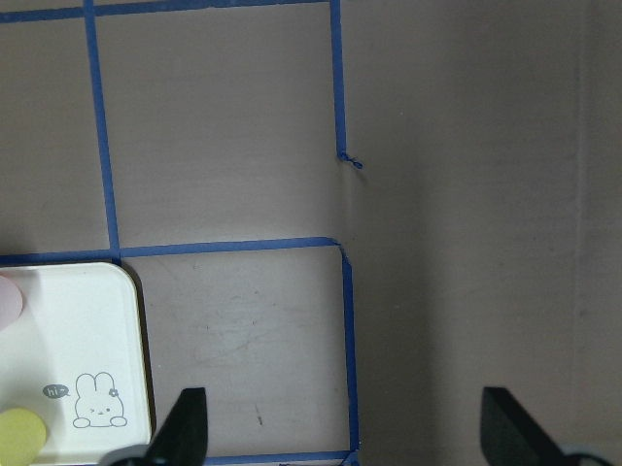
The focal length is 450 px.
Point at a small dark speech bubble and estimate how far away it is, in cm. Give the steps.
Location: (54, 390)
Opposite edges: (43, 391), (68, 391)
Span in the image = 68 - 43 = 25 px
True span ≈ 2.8 cm
Depth = focal length * true span / span in the image = 450 * 2.8 / 25 = 50.4 cm
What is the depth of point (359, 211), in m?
0.461
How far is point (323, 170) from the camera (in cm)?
45.6
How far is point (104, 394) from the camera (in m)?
0.487
